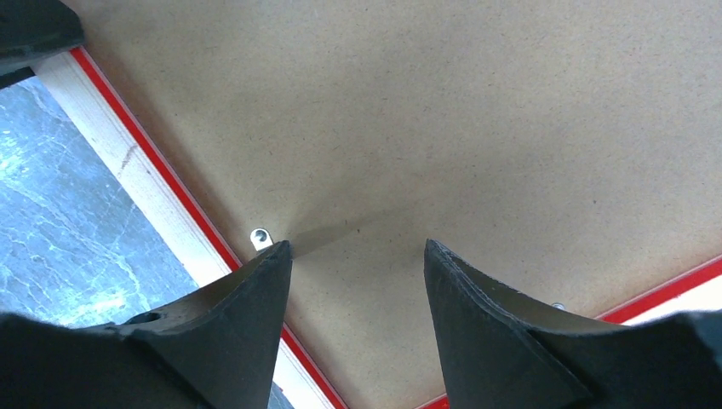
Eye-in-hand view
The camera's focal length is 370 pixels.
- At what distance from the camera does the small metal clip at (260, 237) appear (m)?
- It's roughly 0.153m from the lens.
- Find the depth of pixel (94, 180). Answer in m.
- 0.155m.
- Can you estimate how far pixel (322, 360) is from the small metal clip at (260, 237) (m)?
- Close to 0.066m.
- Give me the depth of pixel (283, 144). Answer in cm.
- It's roughly 14.4cm from the lens.
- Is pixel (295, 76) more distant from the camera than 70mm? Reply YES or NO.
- YES
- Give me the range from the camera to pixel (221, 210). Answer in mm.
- Pixel (221, 210) sits about 150mm away.
